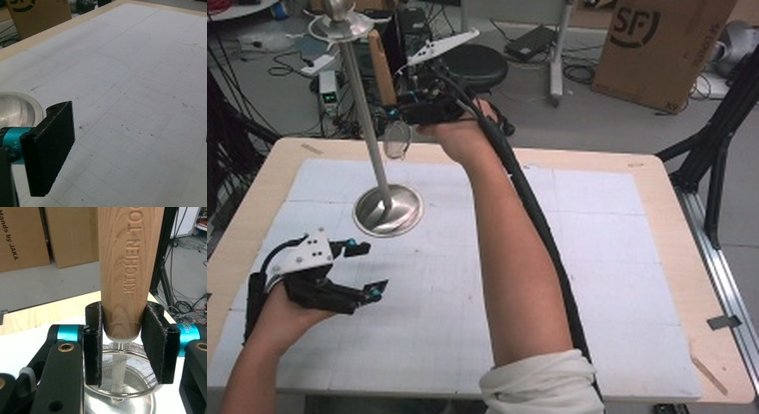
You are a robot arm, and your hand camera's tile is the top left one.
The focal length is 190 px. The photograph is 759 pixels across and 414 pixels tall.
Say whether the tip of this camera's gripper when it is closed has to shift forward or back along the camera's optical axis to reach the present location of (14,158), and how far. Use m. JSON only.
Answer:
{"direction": "back", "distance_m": 0.034}

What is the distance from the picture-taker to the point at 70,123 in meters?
0.106

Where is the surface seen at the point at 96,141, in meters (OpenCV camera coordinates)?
(-0.008, 0.045, 0.227)

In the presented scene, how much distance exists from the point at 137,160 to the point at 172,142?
4.8cm

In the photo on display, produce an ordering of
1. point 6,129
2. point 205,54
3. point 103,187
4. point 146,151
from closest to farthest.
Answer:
point 6,129 → point 103,187 → point 146,151 → point 205,54

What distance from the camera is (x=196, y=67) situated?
0.328m

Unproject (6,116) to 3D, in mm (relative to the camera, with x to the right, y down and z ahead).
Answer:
(-130, 17, 267)

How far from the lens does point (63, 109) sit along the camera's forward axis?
9.6cm

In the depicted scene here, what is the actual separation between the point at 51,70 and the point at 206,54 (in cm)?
30.6

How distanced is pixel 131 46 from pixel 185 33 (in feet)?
0.497

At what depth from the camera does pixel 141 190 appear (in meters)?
0.178

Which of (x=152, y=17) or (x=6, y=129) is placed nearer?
(x=6, y=129)

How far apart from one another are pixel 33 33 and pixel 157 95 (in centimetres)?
174.8

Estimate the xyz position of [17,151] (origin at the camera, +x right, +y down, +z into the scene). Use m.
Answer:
(-0.034, 0.019, 0.079)

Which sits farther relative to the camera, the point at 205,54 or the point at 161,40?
the point at 161,40

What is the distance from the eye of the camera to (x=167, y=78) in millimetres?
309

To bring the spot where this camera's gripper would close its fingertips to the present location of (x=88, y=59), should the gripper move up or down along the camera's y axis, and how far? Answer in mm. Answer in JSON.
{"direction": "up", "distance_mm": 95}

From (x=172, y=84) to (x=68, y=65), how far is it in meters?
0.191

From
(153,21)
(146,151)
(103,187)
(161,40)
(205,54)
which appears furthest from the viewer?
(153,21)

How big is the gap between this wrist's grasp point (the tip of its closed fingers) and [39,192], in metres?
0.065

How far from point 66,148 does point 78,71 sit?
0.851 feet

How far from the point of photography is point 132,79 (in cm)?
31.4

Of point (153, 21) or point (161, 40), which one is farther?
point (153, 21)

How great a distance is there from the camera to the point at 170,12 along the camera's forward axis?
0.562m

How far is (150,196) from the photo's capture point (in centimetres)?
17.3

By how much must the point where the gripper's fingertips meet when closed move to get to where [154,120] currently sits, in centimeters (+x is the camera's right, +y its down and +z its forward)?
(4.7, 1.5, 13.1)

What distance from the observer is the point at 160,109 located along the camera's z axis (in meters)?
0.258
